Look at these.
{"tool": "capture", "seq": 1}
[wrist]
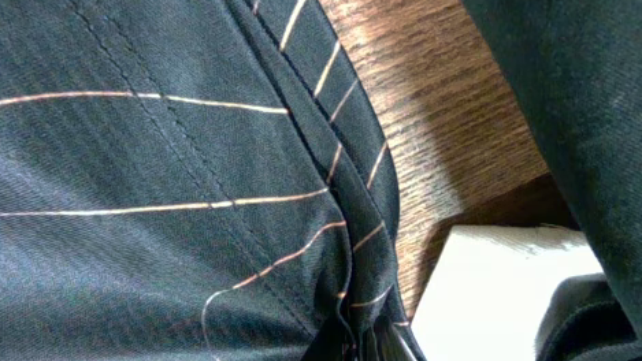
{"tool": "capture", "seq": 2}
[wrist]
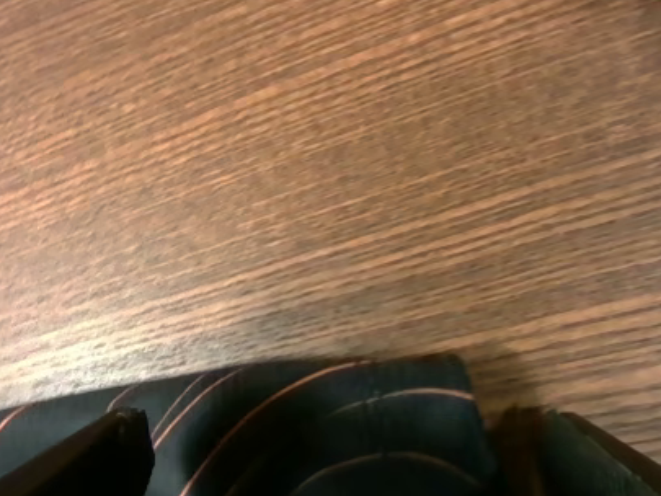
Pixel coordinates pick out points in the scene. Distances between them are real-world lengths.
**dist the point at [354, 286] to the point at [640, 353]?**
5.8 cm

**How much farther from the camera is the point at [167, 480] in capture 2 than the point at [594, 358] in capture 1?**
2.4 cm

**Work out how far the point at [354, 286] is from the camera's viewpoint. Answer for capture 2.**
11.7 cm

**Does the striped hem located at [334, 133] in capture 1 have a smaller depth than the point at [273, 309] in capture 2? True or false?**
True

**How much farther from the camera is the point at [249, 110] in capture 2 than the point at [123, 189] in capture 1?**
5.4 cm

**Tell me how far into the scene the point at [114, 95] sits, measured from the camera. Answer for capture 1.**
7.5 cm

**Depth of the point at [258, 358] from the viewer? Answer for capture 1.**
9.9 cm

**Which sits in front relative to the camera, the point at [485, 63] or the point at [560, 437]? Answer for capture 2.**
The point at [560, 437]

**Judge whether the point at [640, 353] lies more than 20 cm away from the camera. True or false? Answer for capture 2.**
False

